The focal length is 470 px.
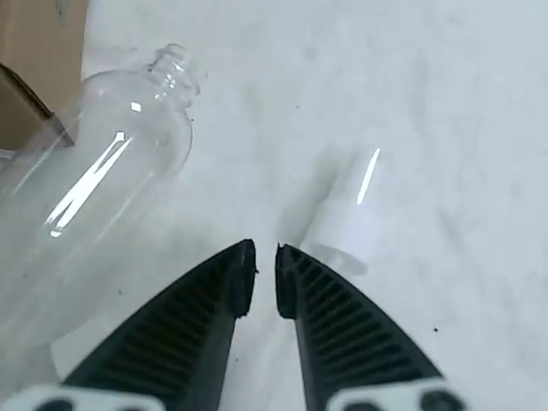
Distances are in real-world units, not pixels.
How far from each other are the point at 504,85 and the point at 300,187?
102 millimetres

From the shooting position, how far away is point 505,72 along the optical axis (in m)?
0.204

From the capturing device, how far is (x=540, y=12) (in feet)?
0.707

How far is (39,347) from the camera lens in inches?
6.40

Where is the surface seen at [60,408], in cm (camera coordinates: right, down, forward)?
(-3.3, 3.1, 7.5)

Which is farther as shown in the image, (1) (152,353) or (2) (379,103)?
(2) (379,103)

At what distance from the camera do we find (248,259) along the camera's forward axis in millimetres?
132

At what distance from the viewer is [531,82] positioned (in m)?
0.203

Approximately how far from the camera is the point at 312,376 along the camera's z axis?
9.0 cm

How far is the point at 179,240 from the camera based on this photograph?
0.569 ft

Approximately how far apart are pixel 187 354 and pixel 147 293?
0.079 m

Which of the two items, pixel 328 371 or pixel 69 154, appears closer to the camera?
pixel 328 371

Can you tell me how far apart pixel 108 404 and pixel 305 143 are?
132 mm

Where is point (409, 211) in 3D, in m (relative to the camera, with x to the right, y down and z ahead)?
(0.052, 0.002, 0.182)

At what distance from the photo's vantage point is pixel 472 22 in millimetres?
211

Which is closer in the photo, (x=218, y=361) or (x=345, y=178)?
(x=218, y=361)

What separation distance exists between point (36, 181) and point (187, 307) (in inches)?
4.07

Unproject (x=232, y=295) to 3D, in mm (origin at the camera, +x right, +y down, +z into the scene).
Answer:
(-10, 22, 119)

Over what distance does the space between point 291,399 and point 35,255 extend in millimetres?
103

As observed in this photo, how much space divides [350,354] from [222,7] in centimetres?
16.6

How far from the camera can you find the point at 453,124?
195 mm
